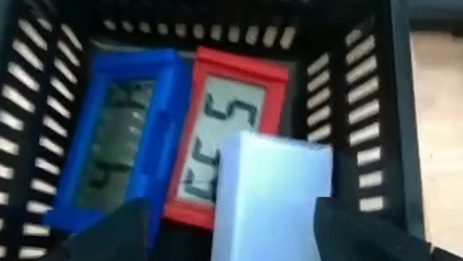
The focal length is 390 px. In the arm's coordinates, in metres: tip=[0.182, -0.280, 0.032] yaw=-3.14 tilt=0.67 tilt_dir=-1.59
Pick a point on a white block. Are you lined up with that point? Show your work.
White block: pixel (264, 242)
Where the gripper would land, going straight down: (228, 214)
Offset right in the image: about 0.010 m
Offset up in the image: about -0.008 m
Image right, in the arm's axes = (cos(yaw), sin(yaw)) = (cos(-3.14), sin(-3.14)) = (-1.000, -0.002)
Image up, in the arm's axes = (-sin(yaw), cos(yaw)) = (0.002, -1.000)
Move = offset right * image right + offset up * image up = 0.010 * (-1.000, -0.002) + (-0.008) * (0.002, -1.000) = (-0.010, 0.008) m
Target = tip + move = (0.182, -0.280) + (-0.010, 0.008) = (0.172, -0.272) m
Distance to move = sqrt((-0.010)^2 + 0.008^2) = 0.013 m
Lined up (within 0.02 m)? 0.013 < 0.02, so yes
